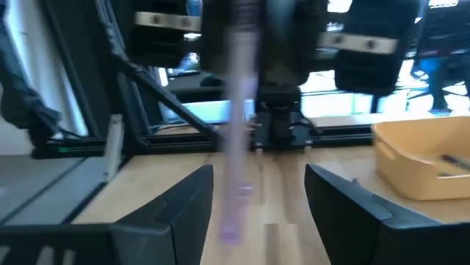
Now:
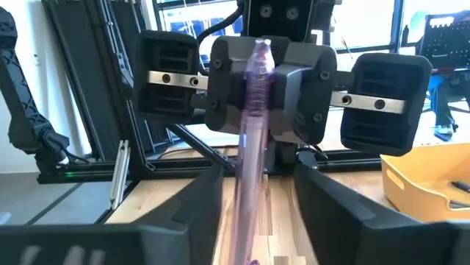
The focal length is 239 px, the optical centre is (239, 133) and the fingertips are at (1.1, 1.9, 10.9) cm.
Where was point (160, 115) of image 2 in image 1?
[151, 60]
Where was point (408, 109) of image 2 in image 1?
[397, 49]
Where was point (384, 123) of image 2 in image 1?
[374, 65]
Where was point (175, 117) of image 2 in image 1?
[167, 62]
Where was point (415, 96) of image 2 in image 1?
[404, 34]
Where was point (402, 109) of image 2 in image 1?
[391, 49]
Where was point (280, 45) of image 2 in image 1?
out of view
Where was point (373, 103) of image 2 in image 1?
[364, 43]
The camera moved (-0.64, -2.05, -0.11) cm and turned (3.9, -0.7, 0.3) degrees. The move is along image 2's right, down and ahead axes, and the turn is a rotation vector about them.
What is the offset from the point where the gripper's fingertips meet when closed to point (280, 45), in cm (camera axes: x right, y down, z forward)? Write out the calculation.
Match in image 1: out of view, so can't triangulate
Estimated depth ≈ 14.3 cm
Right of the camera = (x − centre x) × depth ÷ focal length = (280 − 239) × 14.3 ÷ 239 = 2.5 cm
Down from the camera = (y − centre y) × depth ÷ focal length = (45 − 133) × 14.3 ÷ 239 = -5.3 cm
From the fingertips = (right, down, depth) − fingertips = (2.5, -5.3, 14.3) − (1.1, 1.9, 10.9) = (1.4, -7.2, 3.4) cm
Between the fingers? no
